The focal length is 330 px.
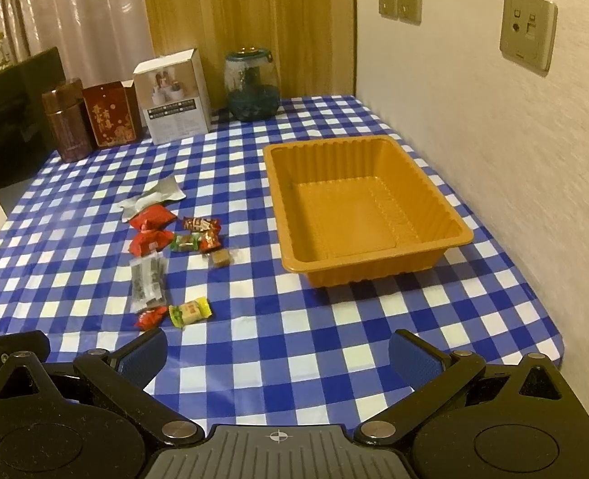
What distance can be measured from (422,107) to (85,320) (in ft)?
2.098

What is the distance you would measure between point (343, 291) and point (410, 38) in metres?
0.489

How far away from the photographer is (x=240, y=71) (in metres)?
0.668

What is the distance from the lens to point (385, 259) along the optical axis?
346 millimetres

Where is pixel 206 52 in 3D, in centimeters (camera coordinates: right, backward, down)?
(-20.7, -71.6, -45.6)

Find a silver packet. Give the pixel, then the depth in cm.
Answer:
[153,197], 51.7 cm

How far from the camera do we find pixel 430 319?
34.1 centimetres

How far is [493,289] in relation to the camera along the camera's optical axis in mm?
361

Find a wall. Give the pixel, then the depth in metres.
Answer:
(528, 141), 0.327 metres

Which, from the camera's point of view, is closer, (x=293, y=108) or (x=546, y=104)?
(x=546, y=104)

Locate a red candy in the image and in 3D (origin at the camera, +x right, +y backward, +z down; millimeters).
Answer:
(151, 318), at (-159, -347, 87)

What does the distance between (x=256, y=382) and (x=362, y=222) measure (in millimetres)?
266

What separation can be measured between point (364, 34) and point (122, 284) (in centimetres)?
75.9

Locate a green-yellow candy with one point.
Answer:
[190,312]

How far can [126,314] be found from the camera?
1.196 feet

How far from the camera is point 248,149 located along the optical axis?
651 millimetres

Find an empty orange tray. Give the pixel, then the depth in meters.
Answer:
(363,209), 0.488 meters

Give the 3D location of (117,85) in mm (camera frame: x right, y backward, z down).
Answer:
(-387, -623, -345)

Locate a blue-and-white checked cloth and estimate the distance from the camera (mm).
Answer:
(325, 336), 335 mm

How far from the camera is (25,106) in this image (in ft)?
2.330

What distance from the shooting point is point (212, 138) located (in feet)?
2.313

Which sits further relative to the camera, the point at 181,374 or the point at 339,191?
the point at 339,191

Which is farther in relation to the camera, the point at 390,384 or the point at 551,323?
the point at 551,323
